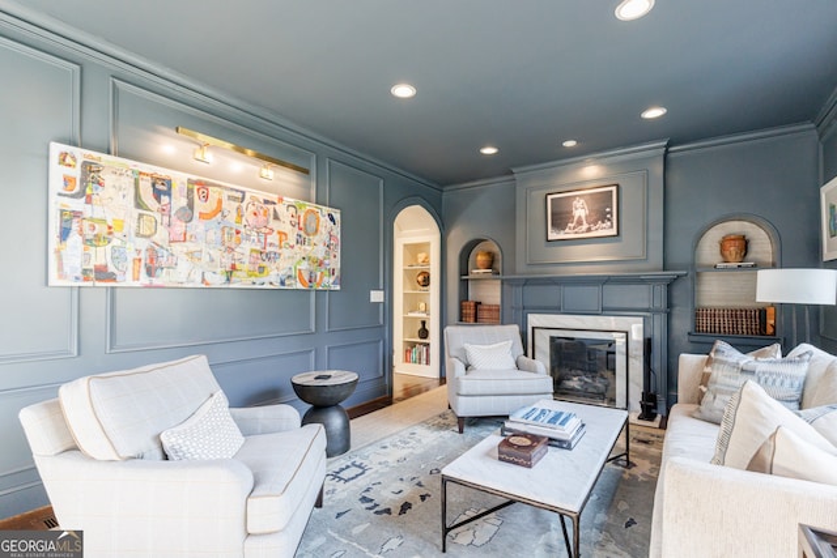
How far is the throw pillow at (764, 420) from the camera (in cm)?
119.0
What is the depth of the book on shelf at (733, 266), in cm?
381.3
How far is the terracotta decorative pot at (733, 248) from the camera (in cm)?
380.9
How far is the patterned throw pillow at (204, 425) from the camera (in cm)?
174.6
